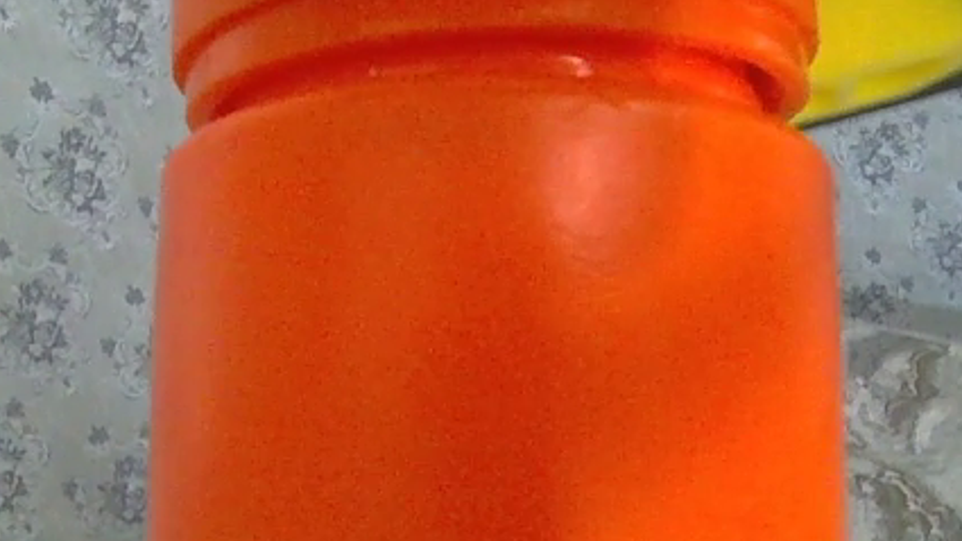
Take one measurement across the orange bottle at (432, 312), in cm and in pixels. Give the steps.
Real size ≈ 4.5 cm
Endpoints: (155, 312), (836, 312)
Size in the image = 836 - 155 = 681 px
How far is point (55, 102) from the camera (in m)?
0.48
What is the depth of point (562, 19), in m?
0.05
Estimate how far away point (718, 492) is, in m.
0.05
